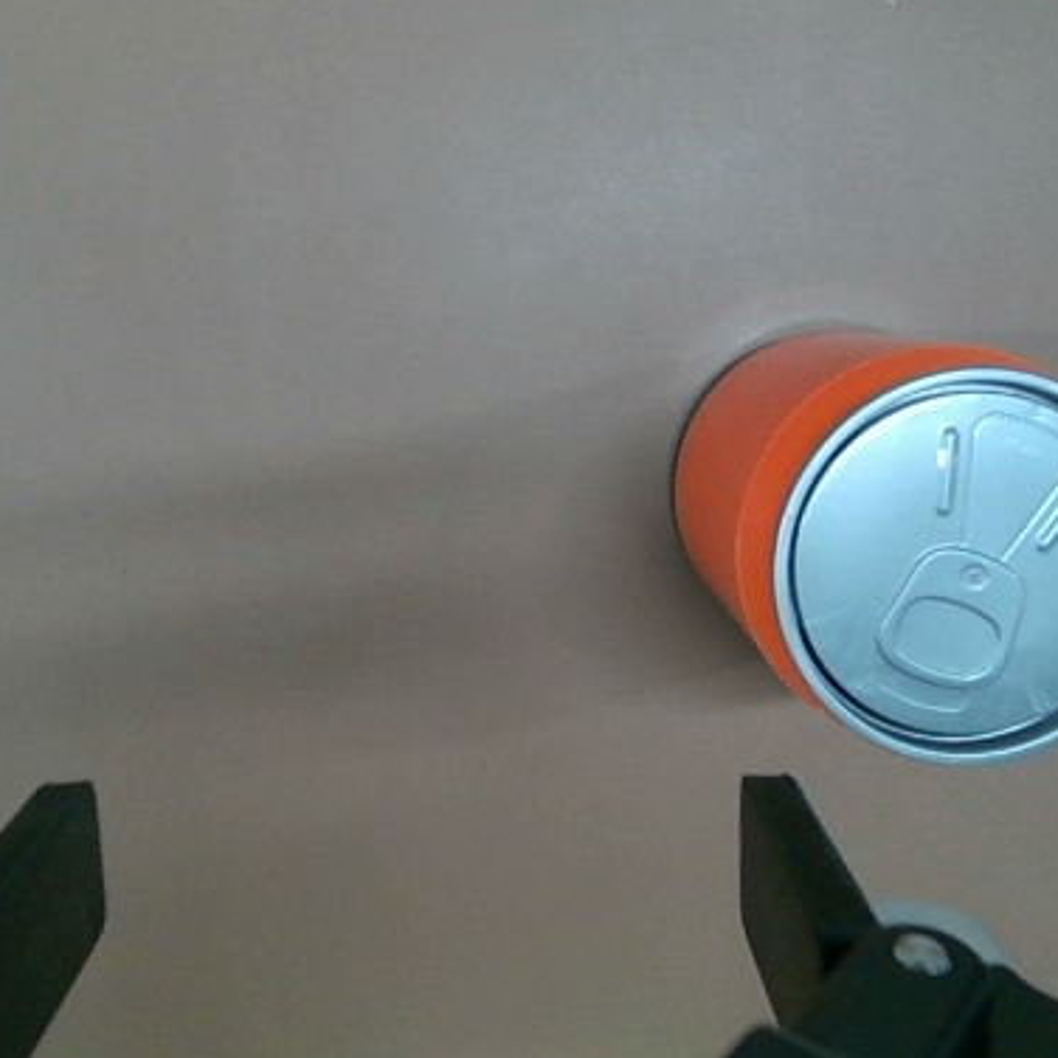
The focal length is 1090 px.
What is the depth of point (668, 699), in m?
0.664
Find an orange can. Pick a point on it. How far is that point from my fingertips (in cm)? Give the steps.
Where the fingertips would meet: at (422, 794), depth ≈ 16.4 cm
Orange can: at (927, 527), depth ≈ 44.4 cm
Ahead = object depth − fingertip depth = 44.4 − 16.4 = 28.0 cm
Right of the fingertips ≈ 18.8 cm
Down from the fingertips ≈ -0.7 cm
Distance = √(ahead² + right² + down²) = √(28.0² + 18.8² + (-0.7)²) = 33.7 cm
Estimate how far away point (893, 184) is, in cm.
63.4
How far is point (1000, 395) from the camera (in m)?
0.438
